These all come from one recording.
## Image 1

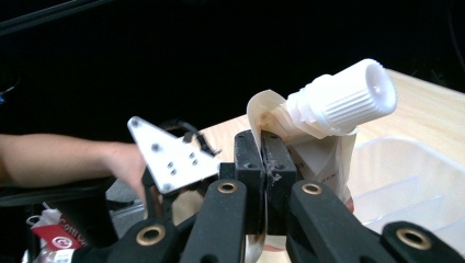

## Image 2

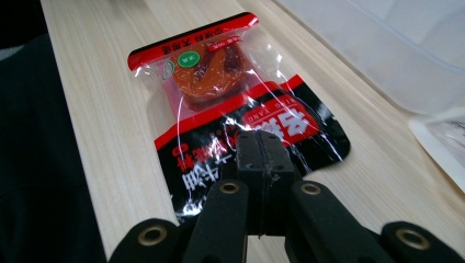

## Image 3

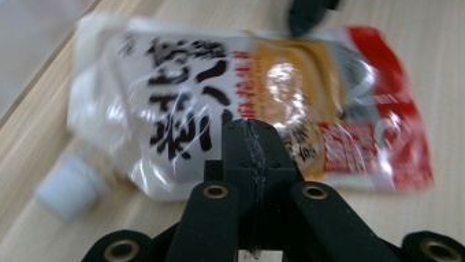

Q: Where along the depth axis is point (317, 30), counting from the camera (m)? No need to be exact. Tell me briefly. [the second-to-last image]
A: Somewhere near 0.20 meters.
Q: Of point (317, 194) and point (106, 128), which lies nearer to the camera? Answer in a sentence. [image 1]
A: I'd say point (317, 194).
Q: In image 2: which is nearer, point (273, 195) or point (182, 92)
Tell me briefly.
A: Point (273, 195), it seems.
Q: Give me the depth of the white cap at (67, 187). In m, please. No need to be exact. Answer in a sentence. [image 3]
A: Its depth is about 0.12 meters.
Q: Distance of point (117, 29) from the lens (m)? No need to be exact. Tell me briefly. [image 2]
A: 0.25 meters, roughly.
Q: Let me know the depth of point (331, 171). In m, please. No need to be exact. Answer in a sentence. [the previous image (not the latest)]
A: Its depth is about 0.15 meters.
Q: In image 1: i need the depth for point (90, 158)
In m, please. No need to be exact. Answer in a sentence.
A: I'd say 0.34 meters.
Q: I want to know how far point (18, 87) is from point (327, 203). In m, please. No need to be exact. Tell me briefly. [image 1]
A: Around 1.37 meters.
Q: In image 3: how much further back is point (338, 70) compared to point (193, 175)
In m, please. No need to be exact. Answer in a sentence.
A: It's 0.03 meters farther away.
